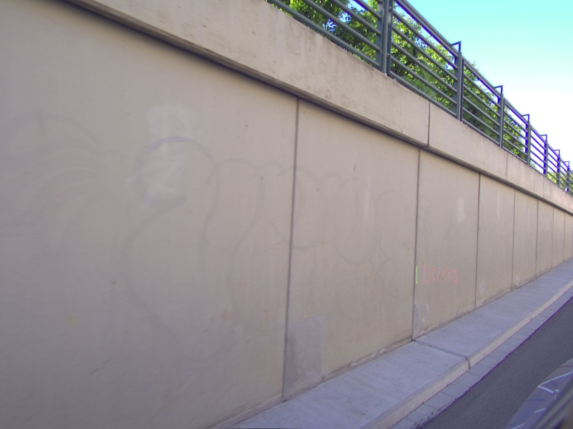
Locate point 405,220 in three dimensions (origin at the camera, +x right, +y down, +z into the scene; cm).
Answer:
(127, 6, 392)

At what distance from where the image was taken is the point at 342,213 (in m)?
3.17

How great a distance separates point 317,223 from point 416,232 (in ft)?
5.46

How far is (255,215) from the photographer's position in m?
2.52

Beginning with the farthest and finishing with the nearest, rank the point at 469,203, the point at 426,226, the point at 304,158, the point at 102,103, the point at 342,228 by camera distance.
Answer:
the point at 469,203 > the point at 426,226 > the point at 342,228 > the point at 304,158 > the point at 102,103

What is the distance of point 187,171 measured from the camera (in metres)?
2.13

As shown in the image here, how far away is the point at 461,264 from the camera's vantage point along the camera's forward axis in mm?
5018

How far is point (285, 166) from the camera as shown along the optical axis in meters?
2.69

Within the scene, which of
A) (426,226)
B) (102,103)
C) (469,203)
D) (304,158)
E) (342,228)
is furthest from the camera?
(469,203)

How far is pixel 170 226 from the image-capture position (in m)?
2.03

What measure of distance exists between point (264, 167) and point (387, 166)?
1642mm

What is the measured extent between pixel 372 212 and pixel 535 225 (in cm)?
631

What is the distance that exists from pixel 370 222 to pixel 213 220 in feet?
5.74

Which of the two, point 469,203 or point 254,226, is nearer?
point 254,226

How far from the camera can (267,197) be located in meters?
2.56

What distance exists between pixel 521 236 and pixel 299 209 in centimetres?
625

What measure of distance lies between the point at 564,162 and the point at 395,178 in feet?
32.6

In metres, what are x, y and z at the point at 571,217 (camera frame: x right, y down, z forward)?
(8.82, 0.10, 11.65)

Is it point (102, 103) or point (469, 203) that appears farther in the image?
point (469, 203)

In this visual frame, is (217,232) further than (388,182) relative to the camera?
No

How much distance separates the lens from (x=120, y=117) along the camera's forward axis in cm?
183

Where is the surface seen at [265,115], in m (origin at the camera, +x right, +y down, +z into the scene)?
(-0.16, -0.69, 2.54)

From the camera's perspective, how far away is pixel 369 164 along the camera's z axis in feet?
11.4
